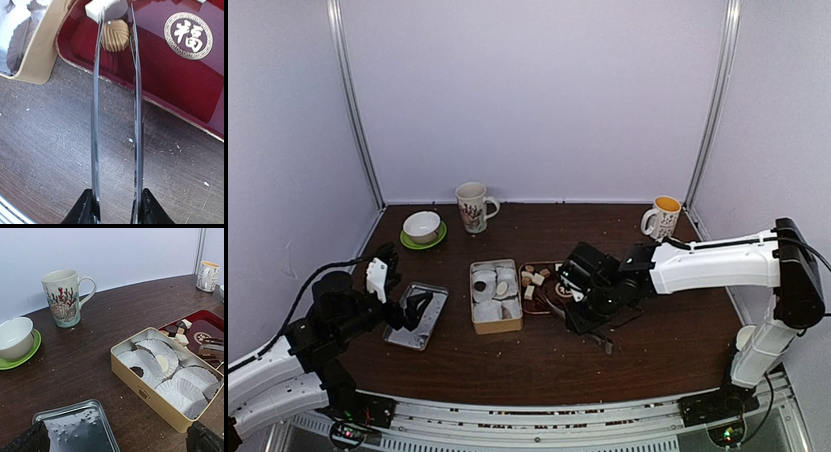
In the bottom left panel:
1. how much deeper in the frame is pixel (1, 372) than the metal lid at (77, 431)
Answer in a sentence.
Along the optical axis, pixel (1, 372) is offset behind the metal lid at (77, 431) by 9.5 centimeters.
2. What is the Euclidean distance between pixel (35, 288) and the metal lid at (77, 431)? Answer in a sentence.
The vector from pixel (35, 288) to the metal lid at (77, 431) has a length of 47.3 centimeters.
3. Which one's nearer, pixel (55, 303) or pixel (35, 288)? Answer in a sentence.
Between pixel (55, 303) and pixel (35, 288), the one that comes first in depth is pixel (55, 303).
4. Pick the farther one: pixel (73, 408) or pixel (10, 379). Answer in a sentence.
Comparing how far pixel (73, 408) and pixel (10, 379) are from the camera, the farther is pixel (10, 379).
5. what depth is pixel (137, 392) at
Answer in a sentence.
Seen from the camera, pixel (137, 392) lies at a depth of 27.6 centimeters.
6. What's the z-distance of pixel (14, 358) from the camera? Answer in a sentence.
Along the camera's viewing axis, pixel (14, 358) is 32.3 centimeters out.
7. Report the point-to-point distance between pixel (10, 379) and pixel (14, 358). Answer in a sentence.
As the crow flies, pixel (10, 379) to pixel (14, 358) is 4.7 centimeters.
